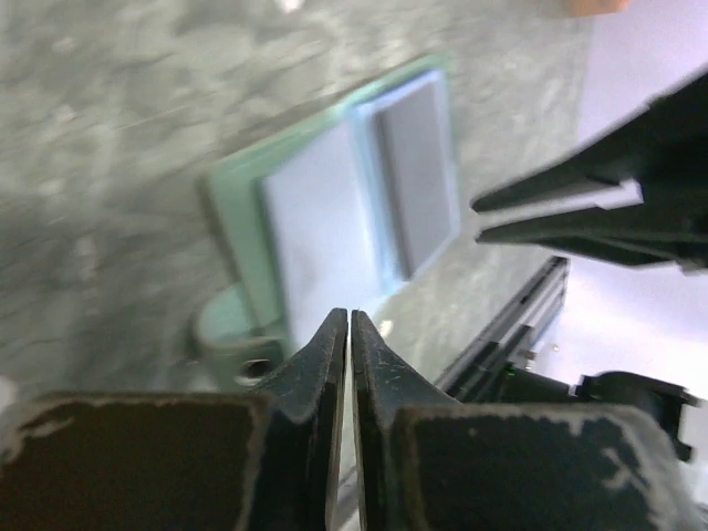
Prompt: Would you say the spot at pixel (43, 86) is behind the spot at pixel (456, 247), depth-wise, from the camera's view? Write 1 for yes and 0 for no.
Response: 0

